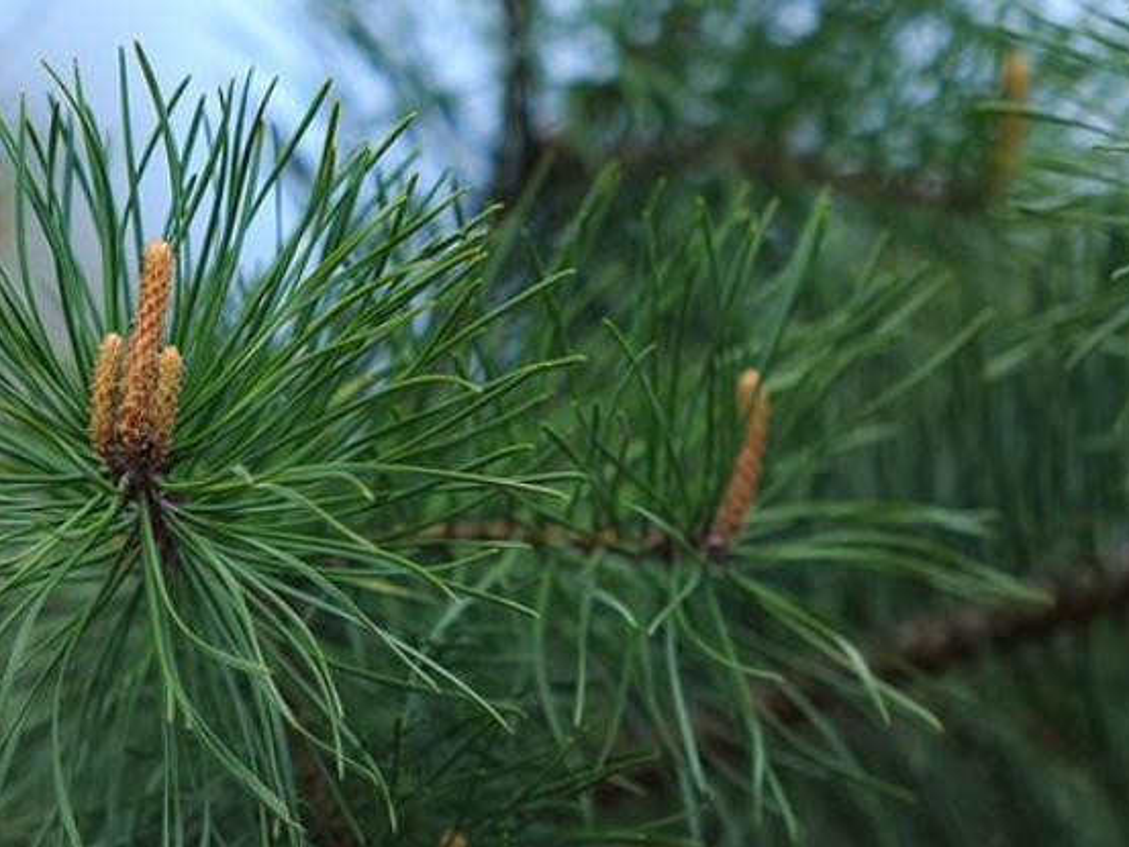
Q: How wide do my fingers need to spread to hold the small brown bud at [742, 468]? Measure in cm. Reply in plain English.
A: I'd estimate 0.4 cm.
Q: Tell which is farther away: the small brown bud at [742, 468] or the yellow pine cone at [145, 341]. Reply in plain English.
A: It's the small brown bud.
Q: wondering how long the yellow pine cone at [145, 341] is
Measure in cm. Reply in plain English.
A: around 2.8 cm
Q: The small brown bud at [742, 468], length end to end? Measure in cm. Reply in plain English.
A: About 3.1 cm.
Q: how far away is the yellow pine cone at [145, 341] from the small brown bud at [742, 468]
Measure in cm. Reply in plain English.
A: That's roughly 11.7 cm.
